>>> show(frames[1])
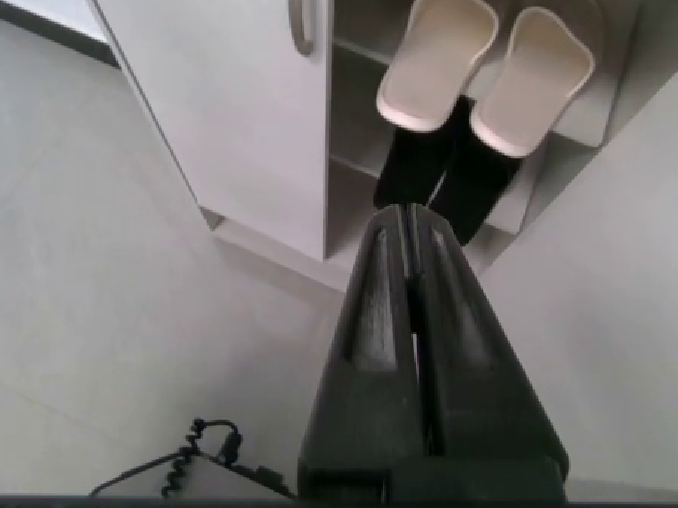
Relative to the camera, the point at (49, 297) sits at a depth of 114.4 cm.
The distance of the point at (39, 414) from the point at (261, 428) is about 47.3 cm.
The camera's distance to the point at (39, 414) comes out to 106.9 cm.
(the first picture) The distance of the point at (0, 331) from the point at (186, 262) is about 43.1 cm.
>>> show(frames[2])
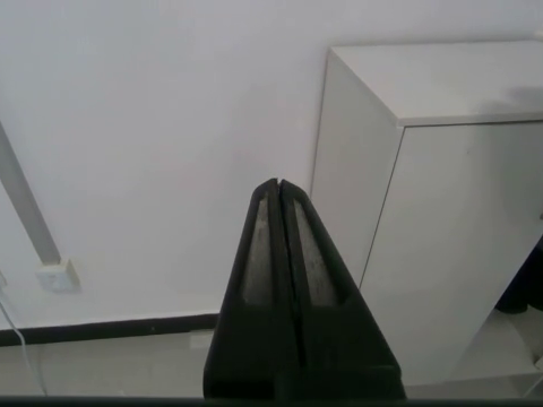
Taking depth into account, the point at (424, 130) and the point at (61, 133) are 64.7 cm apart.
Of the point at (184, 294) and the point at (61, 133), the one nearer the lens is the point at (61, 133).
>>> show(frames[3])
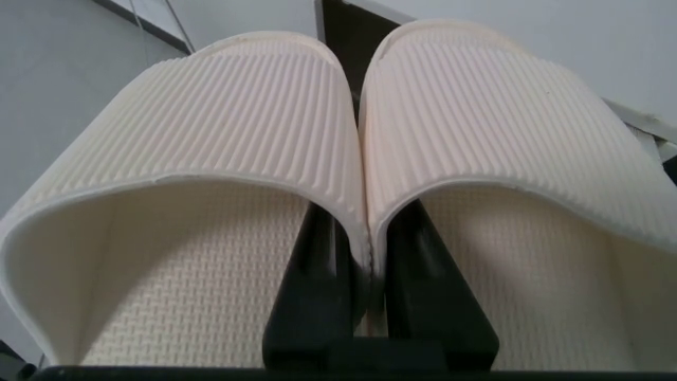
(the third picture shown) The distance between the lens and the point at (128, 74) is 150.9 cm.
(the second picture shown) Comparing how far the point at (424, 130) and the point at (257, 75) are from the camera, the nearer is the point at (424, 130).
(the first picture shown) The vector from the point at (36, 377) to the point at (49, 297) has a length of 17.9 cm.
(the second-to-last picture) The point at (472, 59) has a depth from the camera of 58.6 cm.
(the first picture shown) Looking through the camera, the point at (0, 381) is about 109.6 cm away.
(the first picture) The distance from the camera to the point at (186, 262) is 115.4 cm.
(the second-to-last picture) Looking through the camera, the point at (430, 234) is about 53.1 cm away.
